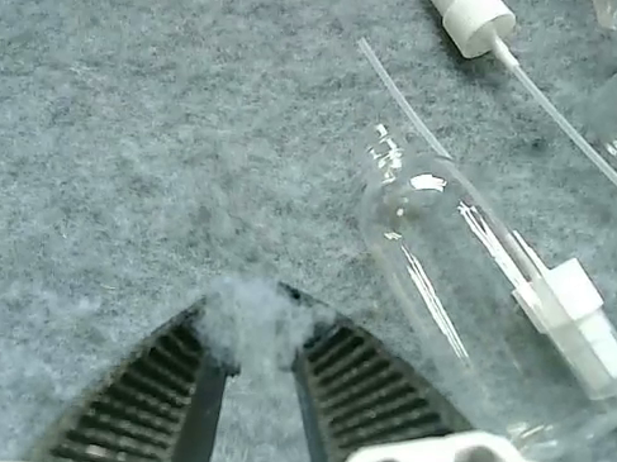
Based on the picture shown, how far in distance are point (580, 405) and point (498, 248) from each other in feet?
0.189

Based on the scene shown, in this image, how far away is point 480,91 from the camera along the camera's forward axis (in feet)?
0.774

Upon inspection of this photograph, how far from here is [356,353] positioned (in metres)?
0.110

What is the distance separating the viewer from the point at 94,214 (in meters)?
0.210

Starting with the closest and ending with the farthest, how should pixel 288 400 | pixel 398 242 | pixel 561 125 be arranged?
pixel 288 400 → pixel 398 242 → pixel 561 125

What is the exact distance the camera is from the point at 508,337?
203mm

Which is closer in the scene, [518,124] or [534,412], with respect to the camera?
[534,412]

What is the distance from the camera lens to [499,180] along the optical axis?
223 mm

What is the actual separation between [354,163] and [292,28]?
68 mm

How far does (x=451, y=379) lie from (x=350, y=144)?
0.093 metres

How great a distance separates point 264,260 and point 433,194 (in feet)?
0.227

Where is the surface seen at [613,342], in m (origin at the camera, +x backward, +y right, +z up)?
(-0.191, 0.097, -0.035)

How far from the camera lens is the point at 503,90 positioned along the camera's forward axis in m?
0.237

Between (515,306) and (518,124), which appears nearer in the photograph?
(515,306)

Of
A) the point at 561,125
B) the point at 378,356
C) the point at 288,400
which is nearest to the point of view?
the point at 378,356

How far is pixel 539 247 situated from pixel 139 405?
0.166 metres

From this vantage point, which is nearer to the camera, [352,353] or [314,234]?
[352,353]

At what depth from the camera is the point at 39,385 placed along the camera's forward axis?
0.618ft

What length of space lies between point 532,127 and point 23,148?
7.89 inches

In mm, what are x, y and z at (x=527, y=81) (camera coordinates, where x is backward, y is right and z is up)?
(-224, 83, 57)

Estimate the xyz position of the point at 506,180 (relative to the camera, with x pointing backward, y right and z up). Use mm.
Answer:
(-224, 75, 19)

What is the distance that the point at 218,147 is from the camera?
221 millimetres

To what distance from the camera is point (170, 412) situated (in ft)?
0.310
